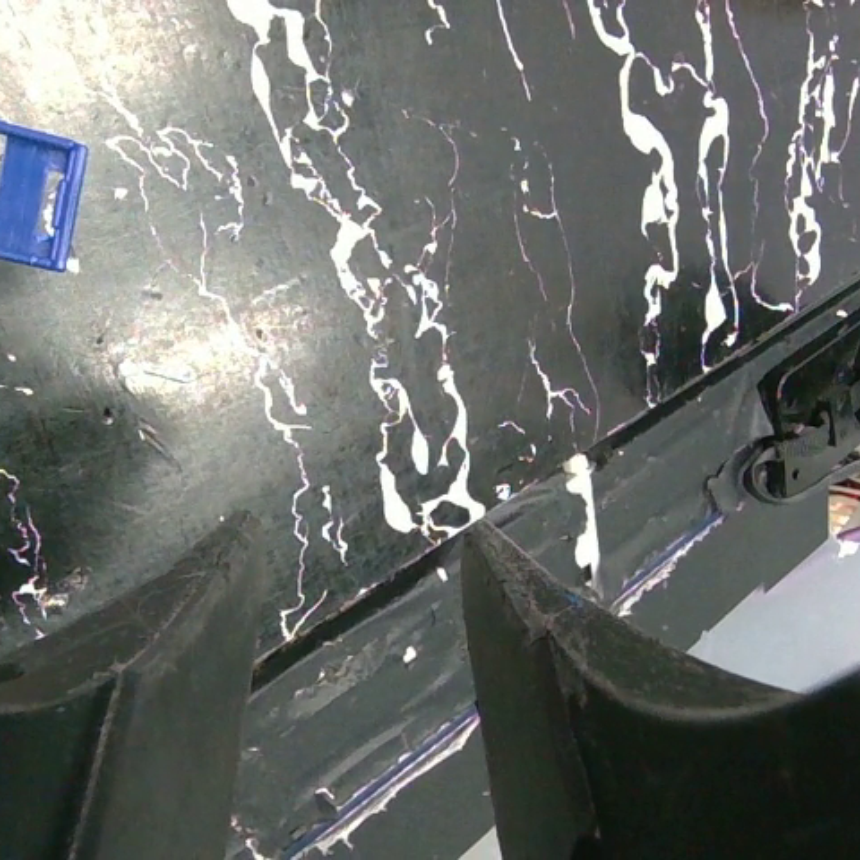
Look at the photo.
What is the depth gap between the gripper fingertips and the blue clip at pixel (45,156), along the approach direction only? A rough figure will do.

Looks like 0.06 metres.

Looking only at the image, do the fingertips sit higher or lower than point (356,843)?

In the image, the fingertips appear higher than point (356,843).

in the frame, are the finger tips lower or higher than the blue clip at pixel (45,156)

The finger tips are lower in the frame.

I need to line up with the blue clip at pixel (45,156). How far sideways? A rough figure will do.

0.06 metres to the left.

